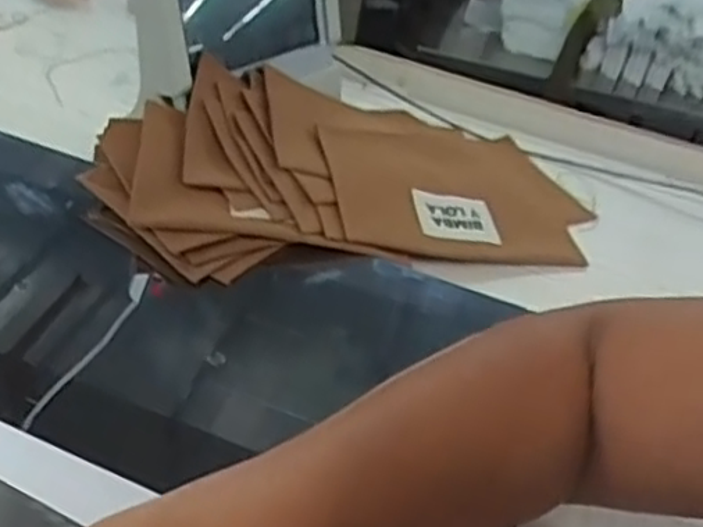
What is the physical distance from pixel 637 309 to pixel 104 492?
0.821 feet

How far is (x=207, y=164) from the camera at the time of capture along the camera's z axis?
0.538 metres

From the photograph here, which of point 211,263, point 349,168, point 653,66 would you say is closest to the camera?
point 211,263

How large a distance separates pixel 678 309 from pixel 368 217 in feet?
0.741

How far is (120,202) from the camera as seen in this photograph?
0.516m

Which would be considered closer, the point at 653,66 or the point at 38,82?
the point at 38,82

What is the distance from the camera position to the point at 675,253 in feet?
2.154

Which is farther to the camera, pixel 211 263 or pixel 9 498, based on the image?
pixel 211 263

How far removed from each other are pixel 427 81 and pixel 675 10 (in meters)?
1.075

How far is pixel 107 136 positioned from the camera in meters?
0.550

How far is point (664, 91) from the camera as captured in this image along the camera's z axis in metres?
1.624

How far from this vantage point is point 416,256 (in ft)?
1.810

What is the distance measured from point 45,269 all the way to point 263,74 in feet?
0.680

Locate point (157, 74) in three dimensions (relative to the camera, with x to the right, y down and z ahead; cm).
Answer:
(-13.1, -12.8, 57.4)

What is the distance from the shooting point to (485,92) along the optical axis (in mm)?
736

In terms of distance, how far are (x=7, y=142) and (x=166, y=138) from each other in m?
0.117

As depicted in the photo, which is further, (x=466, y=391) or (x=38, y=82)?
(x=38, y=82)

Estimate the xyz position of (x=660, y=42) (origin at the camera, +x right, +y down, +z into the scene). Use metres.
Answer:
(0.544, -0.389, 1.546)

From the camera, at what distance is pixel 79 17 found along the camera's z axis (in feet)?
2.508

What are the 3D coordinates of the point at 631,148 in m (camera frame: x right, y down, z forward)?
(0.225, -0.092, 0.701)

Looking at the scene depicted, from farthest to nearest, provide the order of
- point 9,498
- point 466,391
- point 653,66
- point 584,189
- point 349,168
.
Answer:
point 653,66
point 584,189
point 349,168
point 9,498
point 466,391

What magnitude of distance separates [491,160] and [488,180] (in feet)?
0.120

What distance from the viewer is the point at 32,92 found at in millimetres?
656
